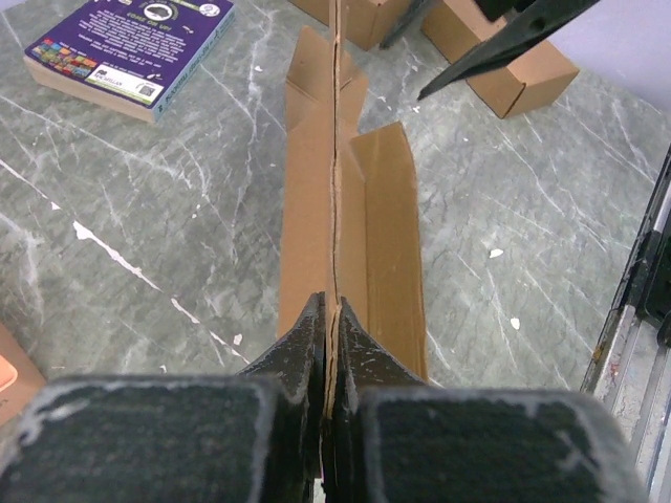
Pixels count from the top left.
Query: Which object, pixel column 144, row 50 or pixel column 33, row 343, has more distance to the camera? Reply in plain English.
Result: The farther one is pixel column 144, row 50.
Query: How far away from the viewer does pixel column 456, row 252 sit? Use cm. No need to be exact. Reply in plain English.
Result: About 39 cm from the camera.
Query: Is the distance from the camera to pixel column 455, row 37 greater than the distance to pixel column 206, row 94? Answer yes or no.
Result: yes
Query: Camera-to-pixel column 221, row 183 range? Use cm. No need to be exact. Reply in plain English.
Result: Estimated at 39 cm.
